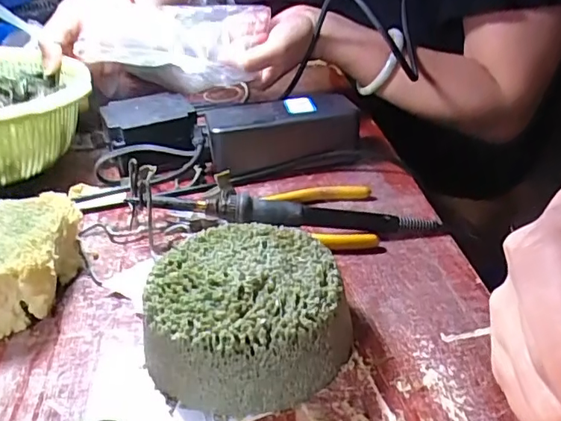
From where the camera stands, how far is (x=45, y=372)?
275 millimetres

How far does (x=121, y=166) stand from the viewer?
1.481 feet

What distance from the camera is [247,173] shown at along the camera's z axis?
0.44 meters

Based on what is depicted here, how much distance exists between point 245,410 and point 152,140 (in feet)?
0.90

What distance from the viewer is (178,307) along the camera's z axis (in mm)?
249

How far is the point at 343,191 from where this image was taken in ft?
1.36

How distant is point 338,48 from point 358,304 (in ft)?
0.94

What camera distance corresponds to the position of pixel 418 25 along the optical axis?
51.4 cm

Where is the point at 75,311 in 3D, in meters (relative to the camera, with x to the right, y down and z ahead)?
(-0.125, 0.062, 0.316)

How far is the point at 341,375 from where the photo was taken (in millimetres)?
262

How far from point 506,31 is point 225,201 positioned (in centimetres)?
31.6

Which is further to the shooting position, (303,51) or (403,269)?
(303,51)

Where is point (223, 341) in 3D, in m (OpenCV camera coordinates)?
(-0.026, 0.059, 0.232)

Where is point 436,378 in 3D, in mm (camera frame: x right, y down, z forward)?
(78, 84, 259)

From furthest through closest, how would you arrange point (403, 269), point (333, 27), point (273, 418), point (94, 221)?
point (333, 27)
point (94, 221)
point (403, 269)
point (273, 418)

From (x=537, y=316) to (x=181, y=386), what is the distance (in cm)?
18.8

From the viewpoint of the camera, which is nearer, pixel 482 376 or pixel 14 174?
pixel 482 376

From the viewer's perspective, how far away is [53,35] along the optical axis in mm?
514

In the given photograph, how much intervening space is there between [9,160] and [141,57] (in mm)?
153

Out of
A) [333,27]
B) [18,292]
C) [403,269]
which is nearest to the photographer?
[18,292]

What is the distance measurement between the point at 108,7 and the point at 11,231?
0.868 ft

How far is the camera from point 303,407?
248mm

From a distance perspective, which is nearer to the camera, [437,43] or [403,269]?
[403,269]
